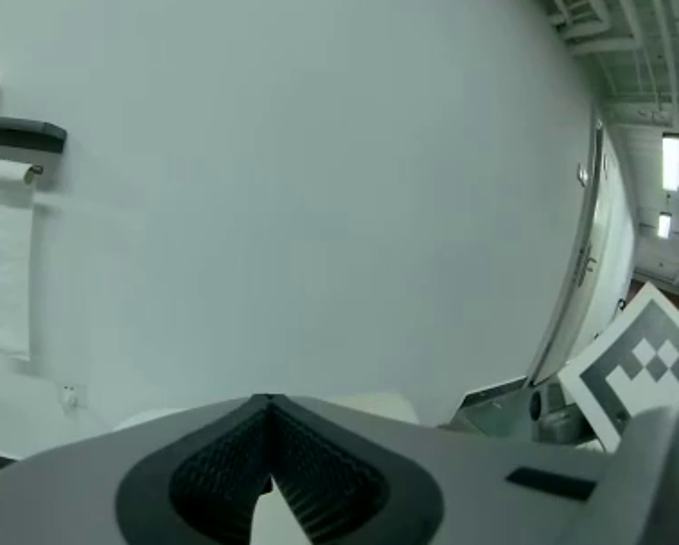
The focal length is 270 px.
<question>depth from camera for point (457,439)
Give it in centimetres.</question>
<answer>About 7.8 centimetres.</answer>
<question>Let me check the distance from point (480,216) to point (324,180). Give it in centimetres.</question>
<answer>Around 63.8 centimetres, point to point.</answer>
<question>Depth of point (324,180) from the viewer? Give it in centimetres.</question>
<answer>Its depth is about 63.3 centimetres.</answer>
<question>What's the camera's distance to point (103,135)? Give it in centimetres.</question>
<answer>Looks like 37.0 centimetres.</answer>
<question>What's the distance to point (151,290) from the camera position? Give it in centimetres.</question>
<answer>Depth: 49.6 centimetres.</answer>
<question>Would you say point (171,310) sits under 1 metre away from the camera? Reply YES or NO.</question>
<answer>YES</answer>
